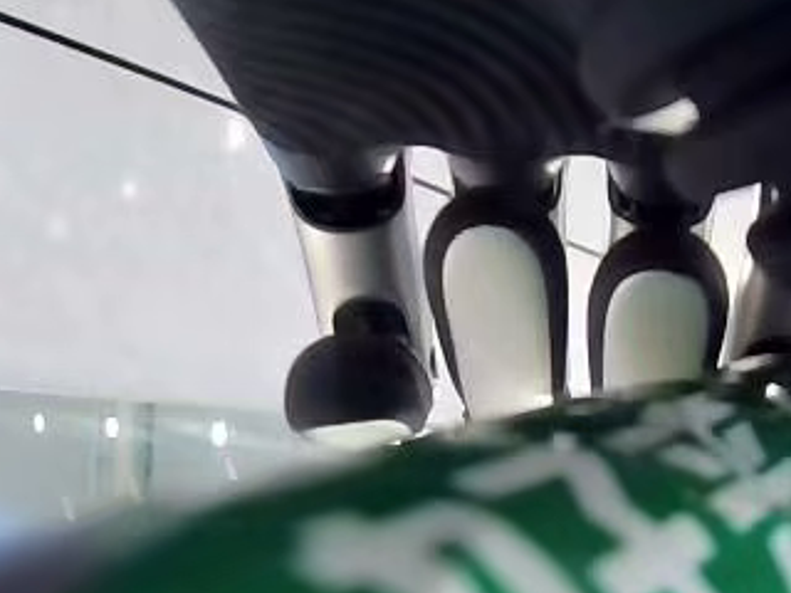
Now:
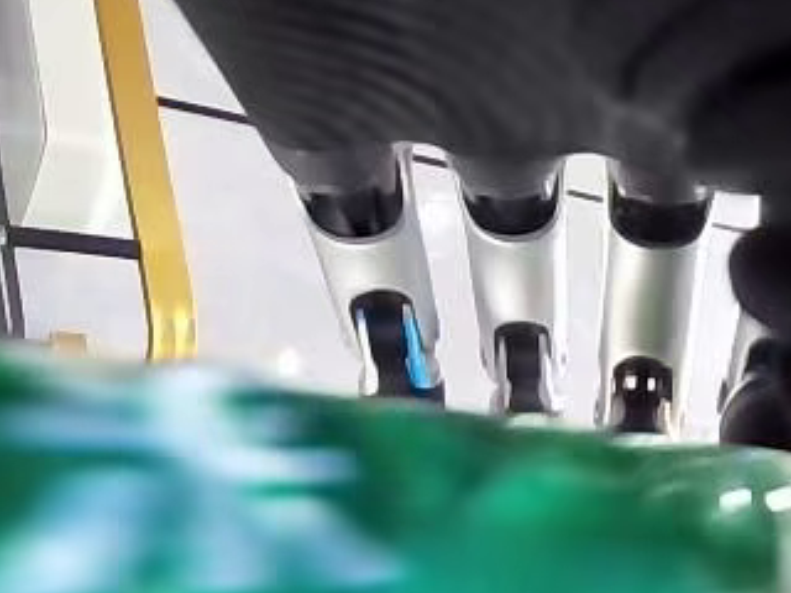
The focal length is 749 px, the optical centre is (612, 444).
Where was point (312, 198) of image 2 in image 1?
on the gripper
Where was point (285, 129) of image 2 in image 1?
on the gripper
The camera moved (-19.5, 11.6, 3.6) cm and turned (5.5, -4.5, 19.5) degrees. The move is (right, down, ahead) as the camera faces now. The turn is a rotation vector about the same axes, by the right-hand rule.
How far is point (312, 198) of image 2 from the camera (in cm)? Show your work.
In image 1: it moves with the camera, so can't triangulate
Depth by eye ~ 11.7 cm
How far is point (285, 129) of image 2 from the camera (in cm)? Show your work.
In image 1: it moves with the camera, so can't triangulate
Depth by eye ~ 9.2 cm
